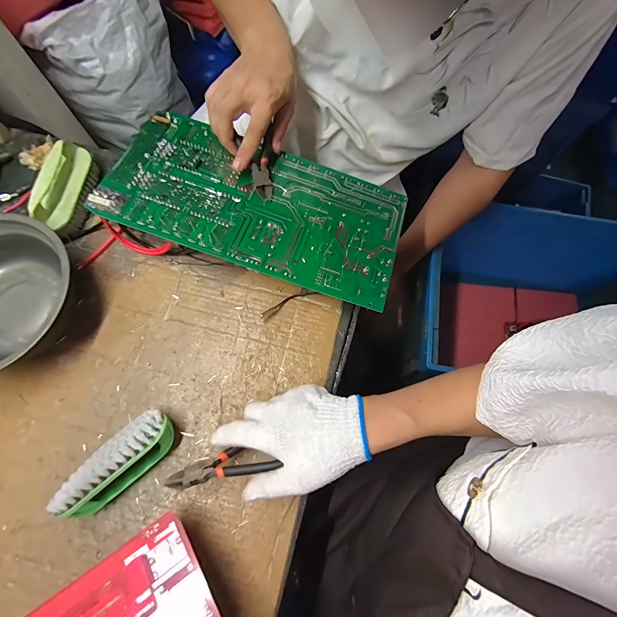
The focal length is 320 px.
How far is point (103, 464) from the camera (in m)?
0.306
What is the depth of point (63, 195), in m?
0.404
